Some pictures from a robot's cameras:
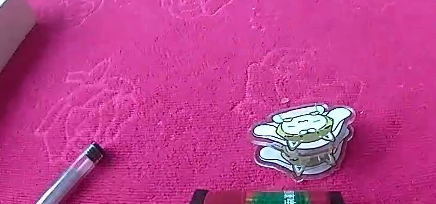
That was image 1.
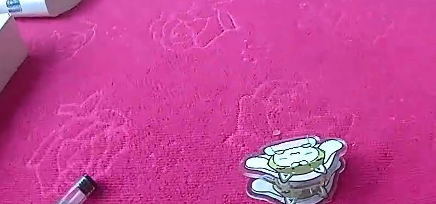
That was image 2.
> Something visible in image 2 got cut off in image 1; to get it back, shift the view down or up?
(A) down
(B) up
B
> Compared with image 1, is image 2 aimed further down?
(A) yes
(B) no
B
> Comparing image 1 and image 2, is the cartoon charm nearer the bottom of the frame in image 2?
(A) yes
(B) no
A
